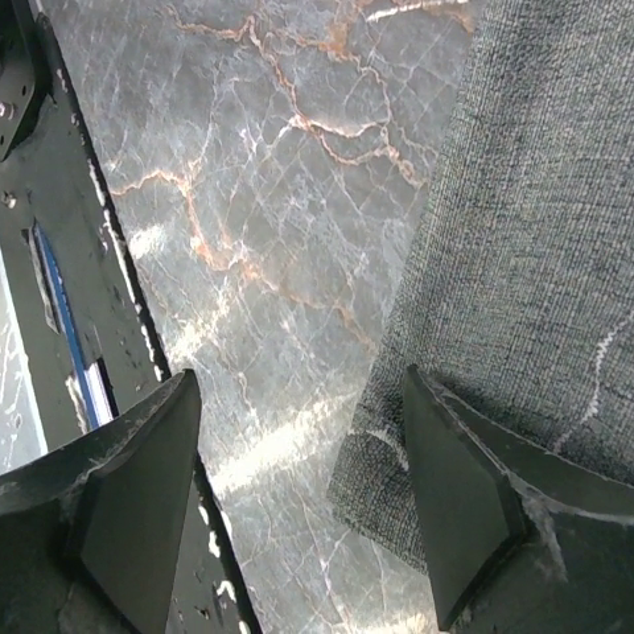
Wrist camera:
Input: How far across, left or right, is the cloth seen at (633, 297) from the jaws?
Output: right: 7.2 centimetres
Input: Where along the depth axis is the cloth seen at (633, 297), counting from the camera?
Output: around 12.2 centimetres
